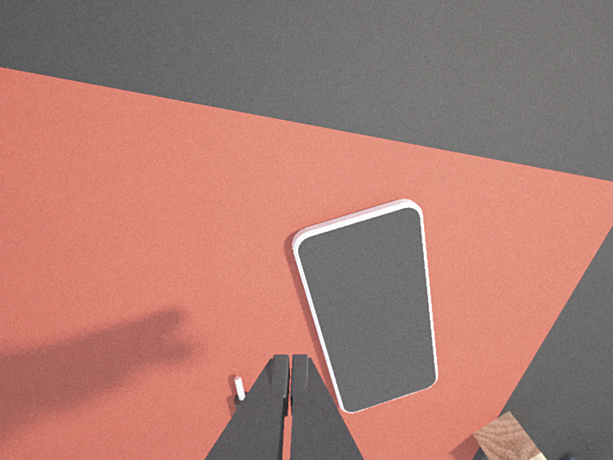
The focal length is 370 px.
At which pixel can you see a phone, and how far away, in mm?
(371, 302), 213 mm

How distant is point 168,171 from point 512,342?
0.836 feet

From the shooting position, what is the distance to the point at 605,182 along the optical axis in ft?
0.71

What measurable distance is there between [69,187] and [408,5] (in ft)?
0.55

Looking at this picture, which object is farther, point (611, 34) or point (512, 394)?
point (512, 394)

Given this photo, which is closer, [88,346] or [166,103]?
[166,103]

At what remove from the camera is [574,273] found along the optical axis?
9.59 inches

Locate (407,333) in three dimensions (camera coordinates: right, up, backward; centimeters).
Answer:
(6.3, -6.4, -22.9)

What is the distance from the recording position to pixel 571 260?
23.8 cm

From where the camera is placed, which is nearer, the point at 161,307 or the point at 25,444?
the point at 161,307

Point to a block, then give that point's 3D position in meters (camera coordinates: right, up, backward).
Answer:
(507, 440), at (0.156, -0.164, -0.287)

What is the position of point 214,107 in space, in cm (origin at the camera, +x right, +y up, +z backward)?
(-4.0, 5.3, -15.9)

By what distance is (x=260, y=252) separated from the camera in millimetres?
195

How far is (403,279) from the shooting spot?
20.9 centimetres

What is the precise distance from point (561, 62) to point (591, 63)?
17 millimetres

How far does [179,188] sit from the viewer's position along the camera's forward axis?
0.17 metres

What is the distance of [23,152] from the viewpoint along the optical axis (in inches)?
6.04

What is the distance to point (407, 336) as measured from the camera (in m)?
0.23

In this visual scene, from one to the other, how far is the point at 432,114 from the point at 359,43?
4.9 cm
